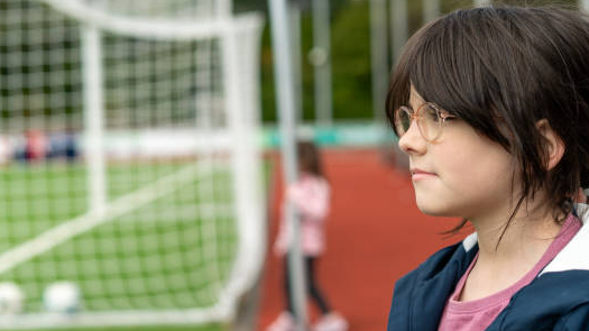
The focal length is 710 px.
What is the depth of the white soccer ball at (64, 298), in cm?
535.9
